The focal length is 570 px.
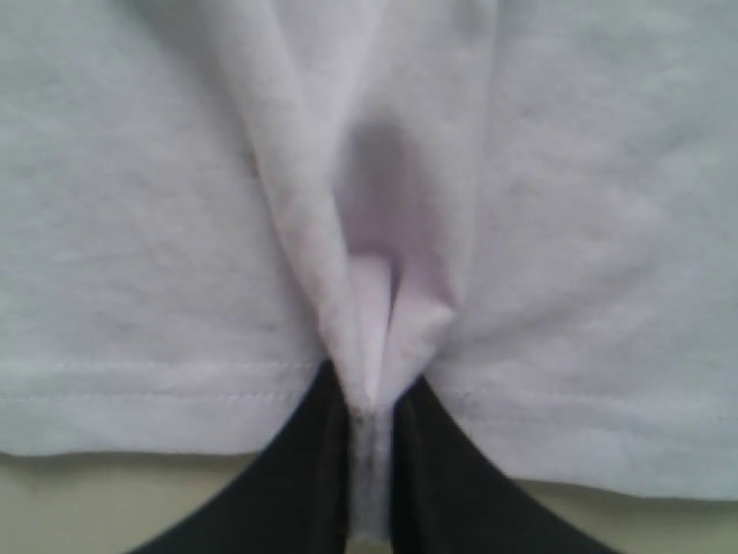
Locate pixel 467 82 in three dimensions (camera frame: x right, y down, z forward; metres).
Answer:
(0.020, -0.034, 0.115)

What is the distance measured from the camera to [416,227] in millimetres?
119

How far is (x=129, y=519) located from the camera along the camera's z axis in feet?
0.439

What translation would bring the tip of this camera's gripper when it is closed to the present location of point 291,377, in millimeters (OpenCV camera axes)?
(-18, -4, 7)

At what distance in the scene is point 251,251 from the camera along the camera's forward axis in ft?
0.400

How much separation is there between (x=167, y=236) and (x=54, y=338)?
33mm

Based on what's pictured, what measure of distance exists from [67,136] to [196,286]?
0.040 m

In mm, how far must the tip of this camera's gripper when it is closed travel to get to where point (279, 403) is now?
22

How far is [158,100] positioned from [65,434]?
2.91 inches

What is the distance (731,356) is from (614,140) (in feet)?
0.179

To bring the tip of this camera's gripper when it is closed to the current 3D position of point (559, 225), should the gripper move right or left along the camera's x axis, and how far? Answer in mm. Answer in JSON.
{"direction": "right", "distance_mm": 40}

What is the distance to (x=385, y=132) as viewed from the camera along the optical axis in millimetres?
114

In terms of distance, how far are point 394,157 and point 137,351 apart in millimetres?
70

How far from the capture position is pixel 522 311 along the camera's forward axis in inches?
4.86

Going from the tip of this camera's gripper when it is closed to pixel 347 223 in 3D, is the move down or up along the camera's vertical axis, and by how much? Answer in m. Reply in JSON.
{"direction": "up", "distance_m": 0.038}

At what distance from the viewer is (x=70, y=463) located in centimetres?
13.0

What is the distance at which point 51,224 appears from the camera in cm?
11.9

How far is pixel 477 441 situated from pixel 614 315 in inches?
1.61

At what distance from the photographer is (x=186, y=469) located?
0.132 metres

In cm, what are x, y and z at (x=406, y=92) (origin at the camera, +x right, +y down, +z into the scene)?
(0.8, -3.2, 11.3)

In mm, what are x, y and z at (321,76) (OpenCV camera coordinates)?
(-9, -35, 115)

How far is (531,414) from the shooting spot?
12.6 cm
